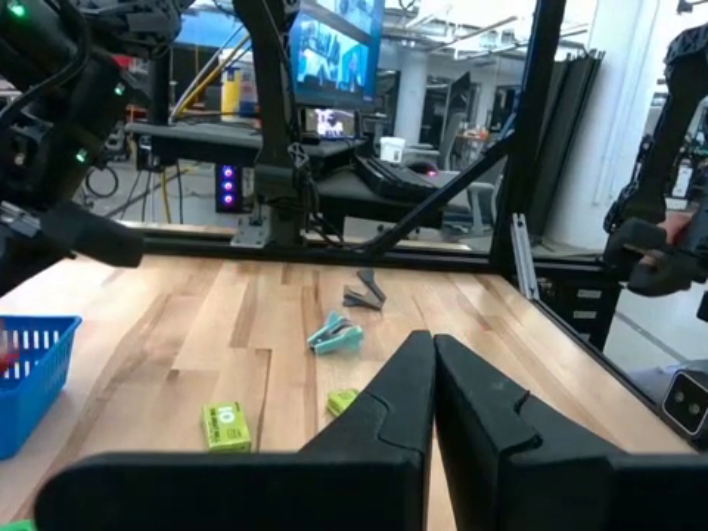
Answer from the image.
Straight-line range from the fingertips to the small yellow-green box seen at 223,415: 297 millimetres.
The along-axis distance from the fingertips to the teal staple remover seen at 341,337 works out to 363 millimetres.
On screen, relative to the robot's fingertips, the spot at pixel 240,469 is lower.
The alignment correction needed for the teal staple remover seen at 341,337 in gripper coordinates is 63 millimetres left and 188 millimetres down.
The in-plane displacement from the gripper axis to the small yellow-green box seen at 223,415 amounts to 136 millimetres left and 170 millimetres down.
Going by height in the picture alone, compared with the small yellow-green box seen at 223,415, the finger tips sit higher.
